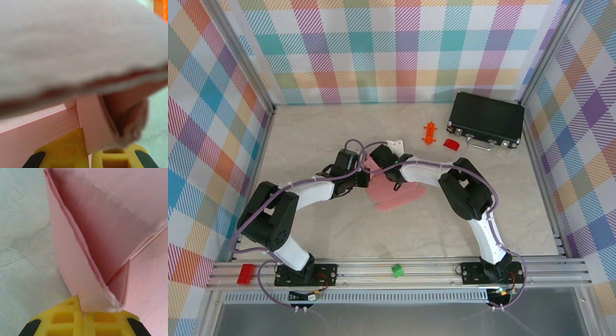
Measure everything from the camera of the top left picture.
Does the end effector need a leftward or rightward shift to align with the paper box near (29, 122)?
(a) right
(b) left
(b) left
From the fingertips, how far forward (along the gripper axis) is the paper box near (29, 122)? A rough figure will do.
18 millimetres
